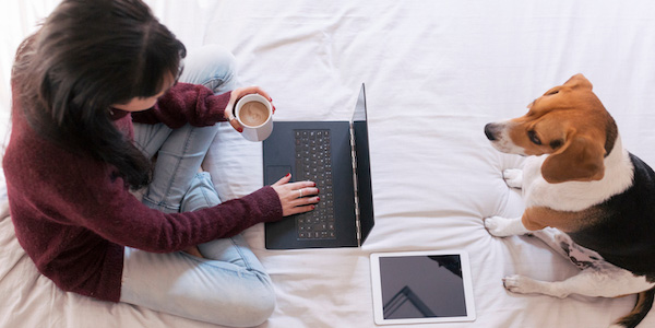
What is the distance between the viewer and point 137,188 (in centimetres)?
131

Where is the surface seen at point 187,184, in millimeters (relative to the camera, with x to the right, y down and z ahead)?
(-439, 63, 1489)

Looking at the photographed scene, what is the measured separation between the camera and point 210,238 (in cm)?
136

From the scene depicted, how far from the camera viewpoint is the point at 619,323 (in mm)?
1419

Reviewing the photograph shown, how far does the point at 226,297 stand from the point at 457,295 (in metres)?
0.70

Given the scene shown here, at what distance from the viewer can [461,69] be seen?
172 centimetres

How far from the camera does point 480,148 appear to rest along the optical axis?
5.32 ft

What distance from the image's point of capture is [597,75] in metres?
1.70

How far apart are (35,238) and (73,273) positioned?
14 cm

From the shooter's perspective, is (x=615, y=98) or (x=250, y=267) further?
(x=615, y=98)

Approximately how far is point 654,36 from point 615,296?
0.99 meters

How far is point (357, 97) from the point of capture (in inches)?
65.7

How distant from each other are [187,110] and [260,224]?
42cm

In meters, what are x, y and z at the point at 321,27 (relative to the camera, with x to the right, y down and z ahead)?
(-0.02, -0.50, 1.74)

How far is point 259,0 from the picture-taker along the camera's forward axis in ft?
5.73

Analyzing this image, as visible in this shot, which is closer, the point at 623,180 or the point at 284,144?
the point at 623,180

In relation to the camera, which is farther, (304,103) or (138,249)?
(304,103)

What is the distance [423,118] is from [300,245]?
609 mm

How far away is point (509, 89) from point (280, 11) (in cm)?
88

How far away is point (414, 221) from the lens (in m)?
1.54

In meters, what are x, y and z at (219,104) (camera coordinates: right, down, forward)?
(-0.32, -0.18, 1.43)
